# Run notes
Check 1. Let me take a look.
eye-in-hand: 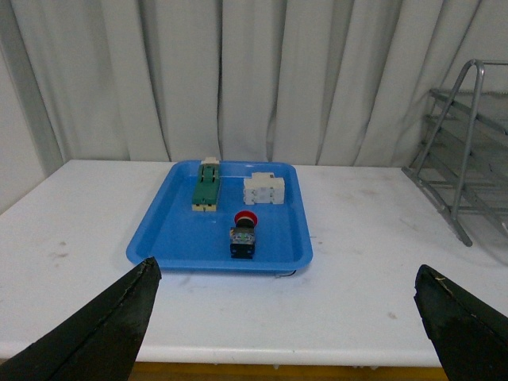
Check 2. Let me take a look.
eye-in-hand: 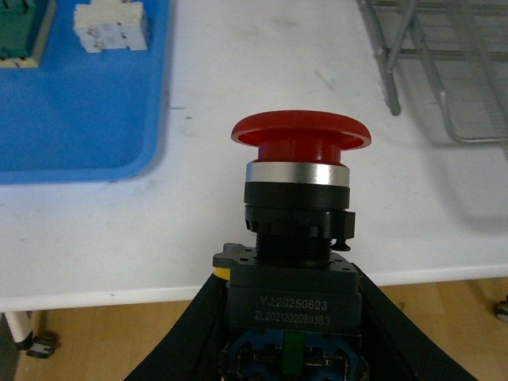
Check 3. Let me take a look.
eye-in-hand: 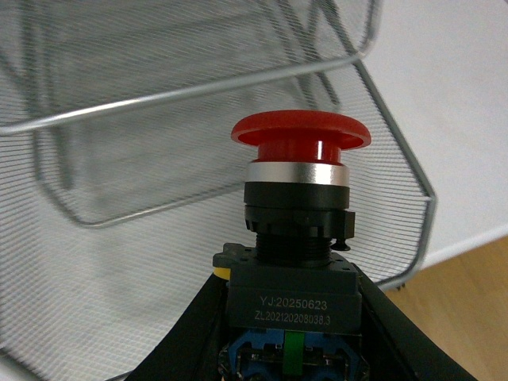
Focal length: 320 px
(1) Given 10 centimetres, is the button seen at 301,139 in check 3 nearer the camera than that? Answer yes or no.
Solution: Yes.
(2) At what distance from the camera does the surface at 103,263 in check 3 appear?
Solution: Roughly 24.3 centimetres.
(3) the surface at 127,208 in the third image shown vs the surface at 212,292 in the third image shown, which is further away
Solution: The surface at 127,208 in the third image shown.
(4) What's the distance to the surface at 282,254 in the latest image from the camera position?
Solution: Roughly 7.9 centimetres.
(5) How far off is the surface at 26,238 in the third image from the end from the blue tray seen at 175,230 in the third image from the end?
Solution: Roughly 24.4 centimetres.
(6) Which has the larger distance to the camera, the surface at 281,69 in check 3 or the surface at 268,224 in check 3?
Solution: The surface at 281,69 in check 3.
